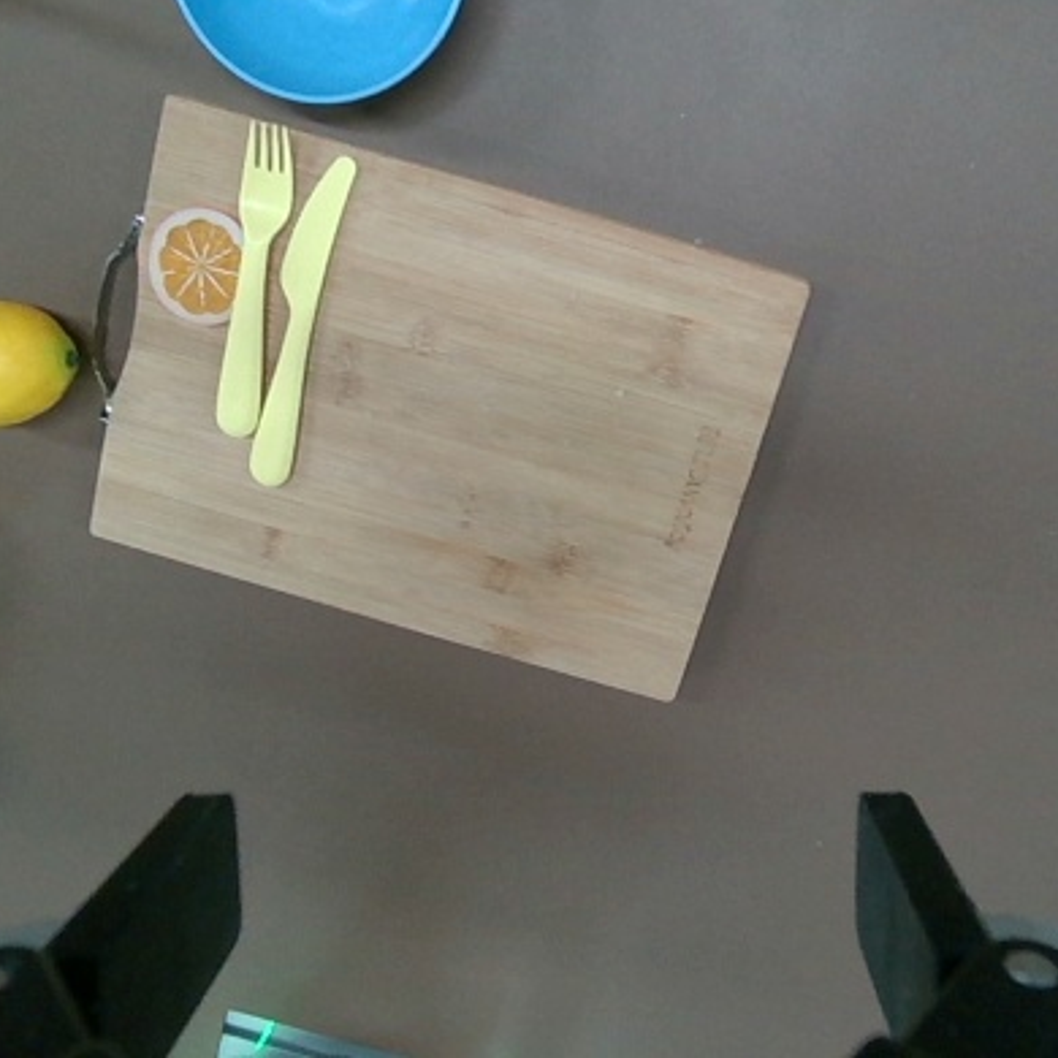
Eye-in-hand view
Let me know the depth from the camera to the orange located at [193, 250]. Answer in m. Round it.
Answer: approximately 0.53 m
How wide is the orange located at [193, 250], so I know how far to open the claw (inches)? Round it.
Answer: approximately 2 in
